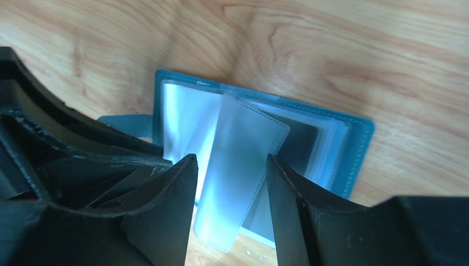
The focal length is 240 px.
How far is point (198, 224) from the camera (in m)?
0.175
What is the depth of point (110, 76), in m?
0.224
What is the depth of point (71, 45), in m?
0.241
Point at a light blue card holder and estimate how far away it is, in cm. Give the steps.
Position in the image: (223, 122)
Opposite edges: (207, 242), (245, 88)
Span in pixels = √((245 - 207)² + (242 - 88)²) = 159 px
Real span ≈ 11.5 cm
Distance from the camera = focal length · real span / span in pixels = 240 · 11.5 / 159 = 17.4 cm
